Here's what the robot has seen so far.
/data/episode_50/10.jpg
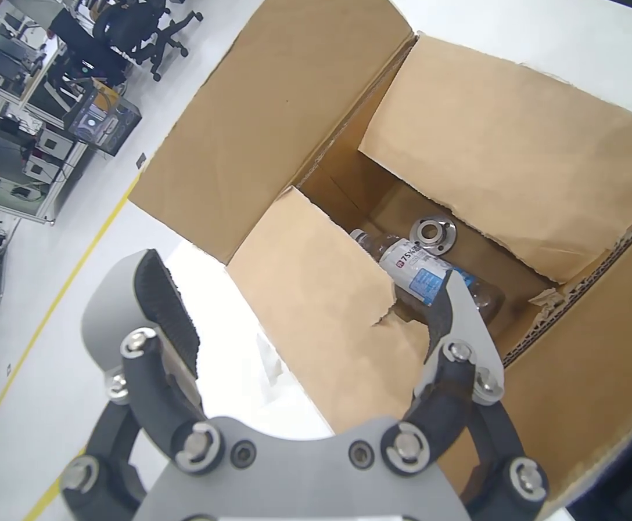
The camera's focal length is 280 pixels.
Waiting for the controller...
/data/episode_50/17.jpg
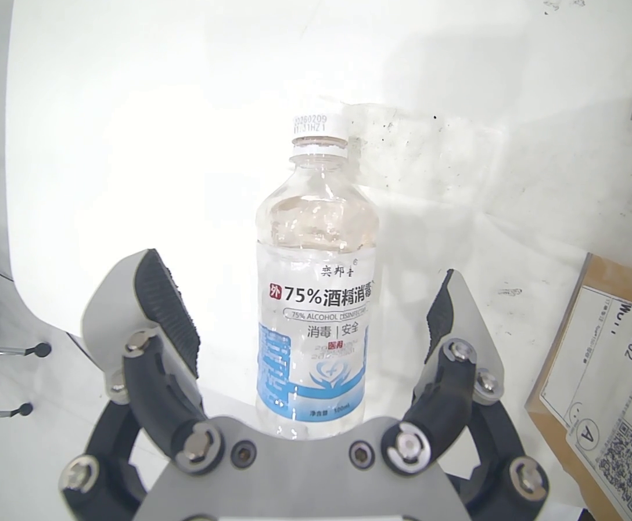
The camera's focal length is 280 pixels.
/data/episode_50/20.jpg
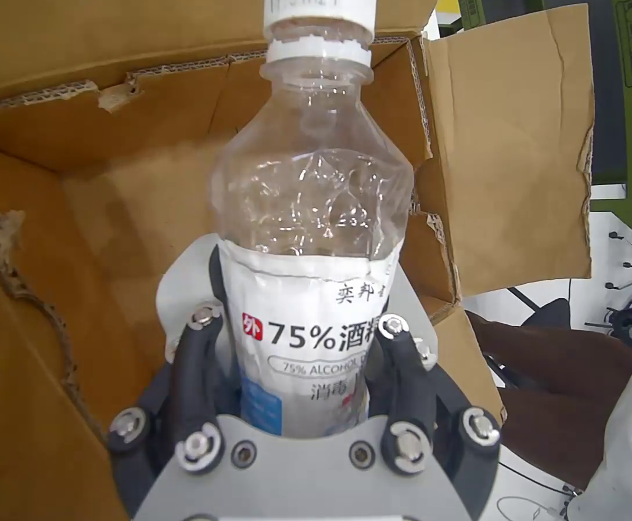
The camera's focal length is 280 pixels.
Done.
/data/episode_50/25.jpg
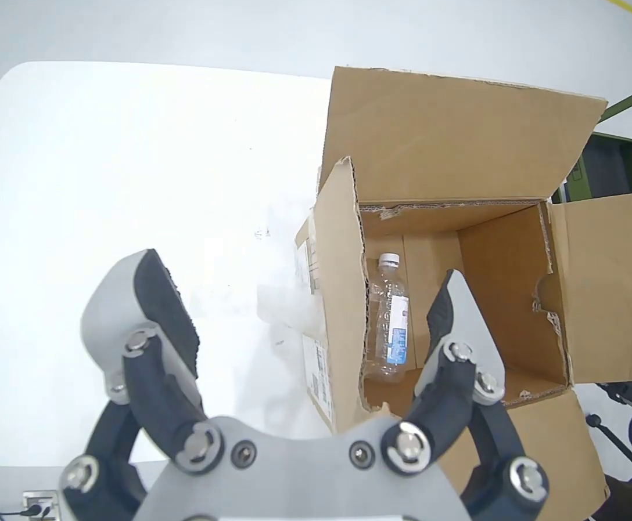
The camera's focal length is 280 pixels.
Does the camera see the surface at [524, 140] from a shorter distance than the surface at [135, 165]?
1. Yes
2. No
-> 1.
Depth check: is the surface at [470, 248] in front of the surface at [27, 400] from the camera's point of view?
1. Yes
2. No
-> 2.
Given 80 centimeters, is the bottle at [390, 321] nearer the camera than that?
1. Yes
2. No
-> 1.
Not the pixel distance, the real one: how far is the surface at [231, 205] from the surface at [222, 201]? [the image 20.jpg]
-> 0.4 centimeters
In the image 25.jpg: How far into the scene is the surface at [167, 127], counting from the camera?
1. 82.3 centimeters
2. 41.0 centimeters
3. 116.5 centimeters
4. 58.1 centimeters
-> 2.
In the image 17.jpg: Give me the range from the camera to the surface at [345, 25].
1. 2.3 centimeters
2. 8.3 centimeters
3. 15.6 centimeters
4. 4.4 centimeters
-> 3.
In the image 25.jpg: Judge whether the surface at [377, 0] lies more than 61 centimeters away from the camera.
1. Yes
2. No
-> 1.
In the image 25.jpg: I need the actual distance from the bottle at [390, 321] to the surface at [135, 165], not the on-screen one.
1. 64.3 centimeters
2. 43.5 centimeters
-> 2.
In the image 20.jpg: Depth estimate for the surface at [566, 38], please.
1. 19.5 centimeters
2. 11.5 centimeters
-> 1.
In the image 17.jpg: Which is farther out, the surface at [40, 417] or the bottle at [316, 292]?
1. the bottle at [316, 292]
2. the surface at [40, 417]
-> 2.
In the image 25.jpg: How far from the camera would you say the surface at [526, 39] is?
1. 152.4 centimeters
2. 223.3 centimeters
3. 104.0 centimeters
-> 1.
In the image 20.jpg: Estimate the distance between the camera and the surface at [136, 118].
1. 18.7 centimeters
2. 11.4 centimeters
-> 1.
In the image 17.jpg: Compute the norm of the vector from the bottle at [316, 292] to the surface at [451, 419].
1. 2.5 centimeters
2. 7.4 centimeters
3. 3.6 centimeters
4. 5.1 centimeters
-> 2.
